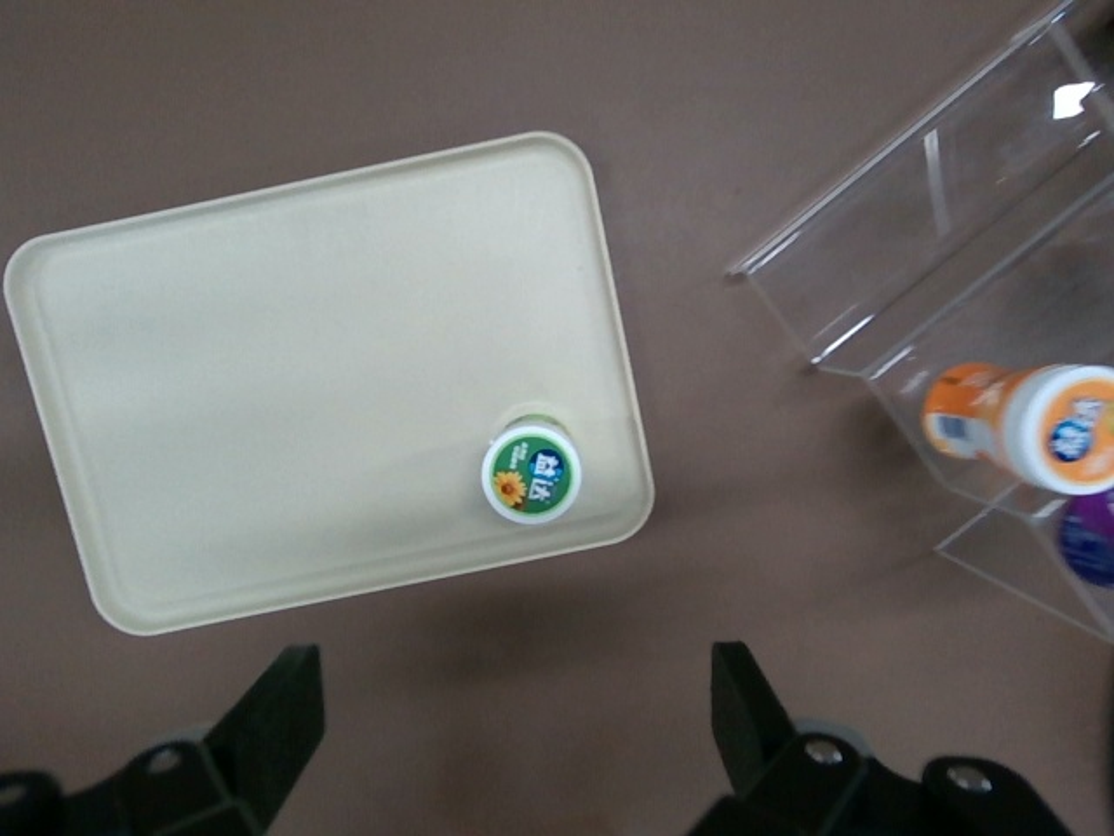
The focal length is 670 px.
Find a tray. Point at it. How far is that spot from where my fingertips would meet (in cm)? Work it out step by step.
Where the fingertips would meet: at (522, 649), depth ≈ 15.5 cm
Tray: at (296, 347), depth ≈ 43.6 cm
Forward = object depth − fingertip depth = 43.6 − 15.5 = 28.1 cm
Right of the fingertips ≈ -16.5 cm
Down from the fingertips ≈ -10.0 cm
Total distance = √(forward² + right² + down²) = √(28.1² + (-16.5)² + (-10.0)²) = 34.1 cm
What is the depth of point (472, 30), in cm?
41.9
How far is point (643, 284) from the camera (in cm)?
43.6
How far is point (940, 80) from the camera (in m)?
0.422
